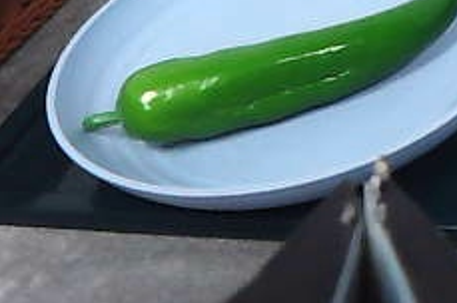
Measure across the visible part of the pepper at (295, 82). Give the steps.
Actual span ≈ 3.0 cm
Edges: (281, 36), (305, 110)
Span in pixels = √((305 − 281)² + (110 − 36)²) = 78 px
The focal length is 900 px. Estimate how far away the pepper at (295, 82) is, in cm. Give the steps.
Depth = focal length × actual span ÷ span in pixels = 900 × 3.0 ÷ 78 = 34.6 cm
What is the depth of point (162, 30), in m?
0.414
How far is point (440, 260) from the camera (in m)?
0.102
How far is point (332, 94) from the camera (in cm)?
34.5
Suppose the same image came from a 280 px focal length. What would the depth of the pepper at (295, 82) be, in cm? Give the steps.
Depth = focal length × actual span ÷ span in pixels = 280 × 3.0 ÷ 78 = 10.8 cm
